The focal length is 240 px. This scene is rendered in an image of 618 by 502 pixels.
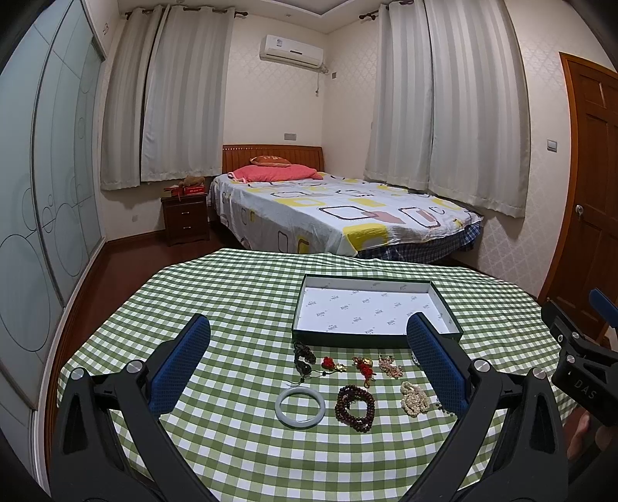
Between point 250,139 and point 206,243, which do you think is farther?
point 250,139

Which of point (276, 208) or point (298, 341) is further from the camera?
point (276, 208)

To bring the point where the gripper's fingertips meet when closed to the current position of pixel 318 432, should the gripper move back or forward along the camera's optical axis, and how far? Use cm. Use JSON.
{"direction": "forward", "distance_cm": 10.9}

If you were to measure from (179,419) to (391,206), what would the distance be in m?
1.359

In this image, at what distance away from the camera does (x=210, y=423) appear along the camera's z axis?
0.234 m

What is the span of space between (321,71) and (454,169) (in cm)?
231.9

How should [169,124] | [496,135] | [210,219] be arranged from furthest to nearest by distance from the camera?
1. [210,219]
2. [169,124]
3. [496,135]

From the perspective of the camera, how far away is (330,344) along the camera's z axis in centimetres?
39.5

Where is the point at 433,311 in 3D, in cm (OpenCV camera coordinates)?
(28.9, 14.5, 48.9)

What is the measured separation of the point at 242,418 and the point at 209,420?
46 millimetres

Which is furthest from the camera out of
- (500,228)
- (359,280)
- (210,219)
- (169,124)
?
(210,219)

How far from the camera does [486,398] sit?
46 millimetres

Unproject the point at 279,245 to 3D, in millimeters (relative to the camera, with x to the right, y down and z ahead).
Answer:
(-153, -19, 1196)

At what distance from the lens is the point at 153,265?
65.72 inches

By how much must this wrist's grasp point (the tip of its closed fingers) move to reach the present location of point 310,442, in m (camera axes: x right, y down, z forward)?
(0.002, 0.207, 0.094)

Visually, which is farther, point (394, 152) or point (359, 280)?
point (394, 152)

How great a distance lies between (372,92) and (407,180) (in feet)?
3.785

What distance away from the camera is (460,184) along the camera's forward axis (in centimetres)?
155.9

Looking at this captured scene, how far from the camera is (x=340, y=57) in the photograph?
237.0 centimetres

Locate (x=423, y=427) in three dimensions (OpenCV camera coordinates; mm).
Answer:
(156, 245, 229)

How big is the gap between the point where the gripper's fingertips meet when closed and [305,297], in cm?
41.8

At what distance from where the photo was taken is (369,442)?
0.221 meters

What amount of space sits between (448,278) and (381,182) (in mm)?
1906

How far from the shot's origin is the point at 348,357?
0.374 meters

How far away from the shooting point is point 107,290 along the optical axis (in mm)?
1261

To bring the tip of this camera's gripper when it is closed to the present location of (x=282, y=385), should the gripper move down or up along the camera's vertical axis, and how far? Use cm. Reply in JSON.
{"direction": "down", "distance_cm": 17.0}

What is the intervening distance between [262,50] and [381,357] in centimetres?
318.7
